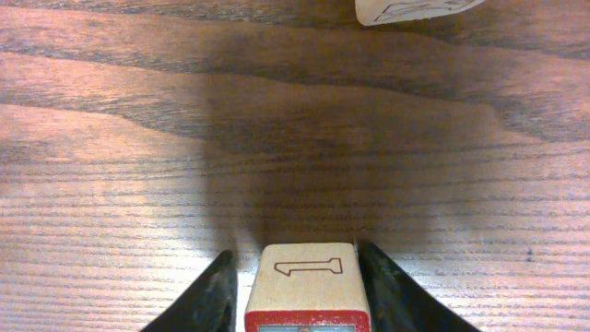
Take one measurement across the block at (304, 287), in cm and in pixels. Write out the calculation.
Real size ≈ 2.9 cm
Opposite edges: (253, 287), (363, 287)
Size in the image = 363 - 253 = 110 px
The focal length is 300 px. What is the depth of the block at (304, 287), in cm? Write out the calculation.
Depth = focal length · real size / size in the image = 300 · 2.9 / 110 = 7.9 cm
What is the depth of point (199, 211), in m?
0.096
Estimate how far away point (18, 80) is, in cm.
9.0
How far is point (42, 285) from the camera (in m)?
0.109
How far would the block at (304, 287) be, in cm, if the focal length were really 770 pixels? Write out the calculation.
Depth = focal length · real size / size in the image = 770 · 2.9 / 110 = 20.3 cm
